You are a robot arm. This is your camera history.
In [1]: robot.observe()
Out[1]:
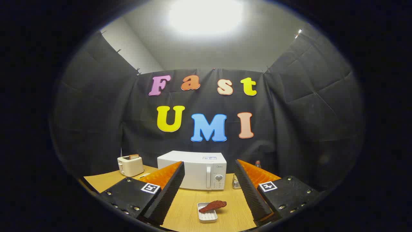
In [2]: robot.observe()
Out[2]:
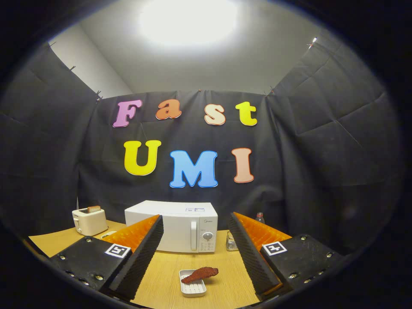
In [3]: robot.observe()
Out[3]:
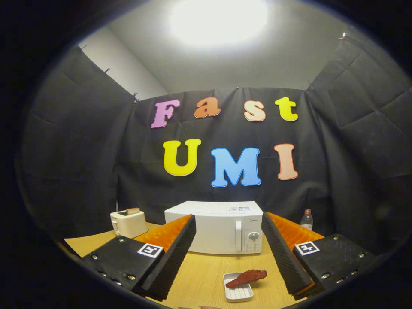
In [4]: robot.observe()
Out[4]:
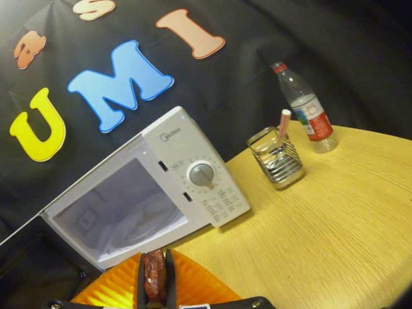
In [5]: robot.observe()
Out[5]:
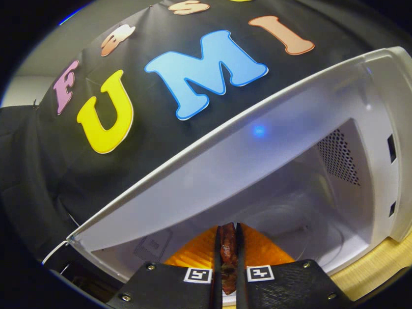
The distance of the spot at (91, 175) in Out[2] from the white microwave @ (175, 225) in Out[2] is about 35.4 in.
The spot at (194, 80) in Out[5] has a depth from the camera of 17.5 in.
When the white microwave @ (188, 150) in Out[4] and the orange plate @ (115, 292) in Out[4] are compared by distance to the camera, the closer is the orange plate.
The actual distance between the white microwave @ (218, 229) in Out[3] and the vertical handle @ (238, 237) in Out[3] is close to 3.2 in.
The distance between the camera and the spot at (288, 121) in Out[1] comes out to 28.7 in.
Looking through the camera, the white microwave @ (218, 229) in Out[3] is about 17.6 in away.
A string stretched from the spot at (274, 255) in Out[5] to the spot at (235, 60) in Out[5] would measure 21.2 in.
